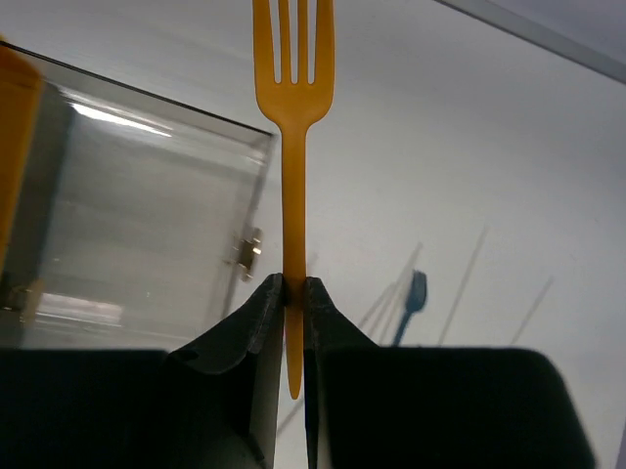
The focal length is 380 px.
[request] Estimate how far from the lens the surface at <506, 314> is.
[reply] It's about 19.0 in away.
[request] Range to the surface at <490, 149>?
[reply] Roughly 17.9 in from the viewpoint.
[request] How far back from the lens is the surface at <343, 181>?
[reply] I'd say 15.9 in.
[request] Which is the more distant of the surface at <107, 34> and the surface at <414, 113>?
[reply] The surface at <414, 113>.
